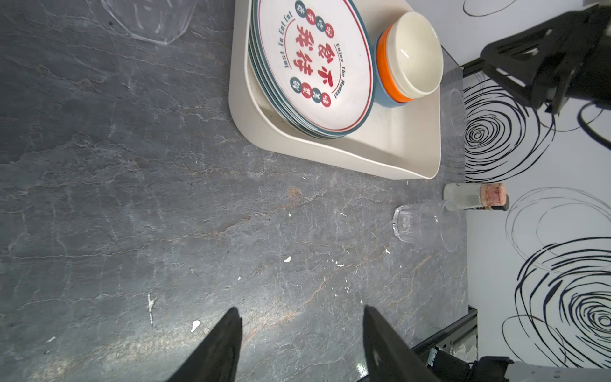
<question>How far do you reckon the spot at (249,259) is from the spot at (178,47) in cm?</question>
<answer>22.1 cm</answer>
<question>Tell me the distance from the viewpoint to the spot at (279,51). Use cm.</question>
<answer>25.0 cm</answer>
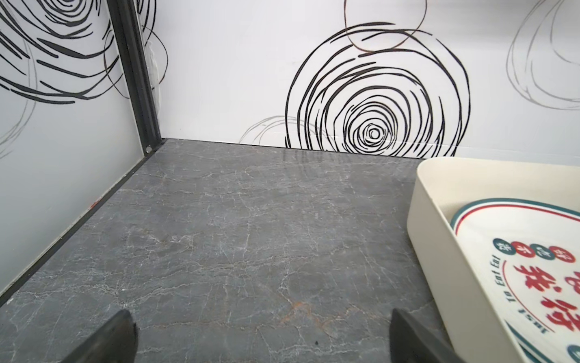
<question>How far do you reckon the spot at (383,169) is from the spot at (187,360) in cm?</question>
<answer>36.1 cm</answer>
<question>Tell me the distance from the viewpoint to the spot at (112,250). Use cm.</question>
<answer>28.3 cm</answer>
